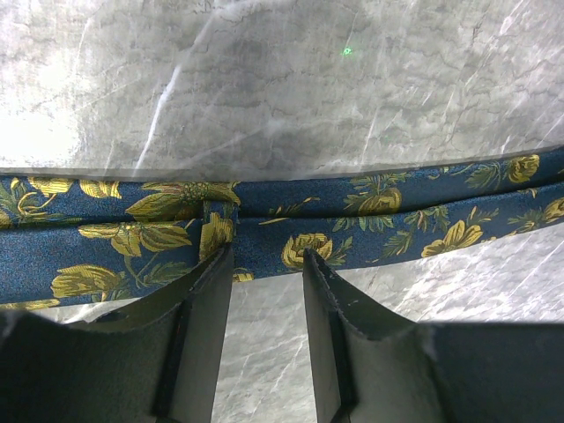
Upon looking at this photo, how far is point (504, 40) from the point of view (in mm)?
156

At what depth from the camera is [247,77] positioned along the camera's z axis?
0.126m

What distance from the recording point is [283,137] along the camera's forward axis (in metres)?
0.143

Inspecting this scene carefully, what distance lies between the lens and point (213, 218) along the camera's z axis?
140 mm

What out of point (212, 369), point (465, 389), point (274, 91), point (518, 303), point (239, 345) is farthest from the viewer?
point (518, 303)

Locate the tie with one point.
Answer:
(369, 220)

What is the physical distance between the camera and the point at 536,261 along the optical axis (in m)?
0.259

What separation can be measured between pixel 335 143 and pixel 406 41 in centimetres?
5.0

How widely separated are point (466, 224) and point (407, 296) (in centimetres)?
6.1

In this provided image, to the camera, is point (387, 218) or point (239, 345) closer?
point (387, 218)

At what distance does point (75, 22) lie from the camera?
0.102 meters

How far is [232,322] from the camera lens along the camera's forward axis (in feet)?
0.604

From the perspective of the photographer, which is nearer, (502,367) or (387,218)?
(502,367)

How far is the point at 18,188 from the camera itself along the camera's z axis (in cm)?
11.7

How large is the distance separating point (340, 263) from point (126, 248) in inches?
4.02

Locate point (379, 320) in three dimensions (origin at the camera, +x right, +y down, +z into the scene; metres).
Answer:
(0.021, 0.023, 0.075)

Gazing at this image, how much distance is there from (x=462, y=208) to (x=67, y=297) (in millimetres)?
196

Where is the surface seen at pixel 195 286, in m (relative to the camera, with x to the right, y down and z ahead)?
(-0.024, 0.021, 0.097)
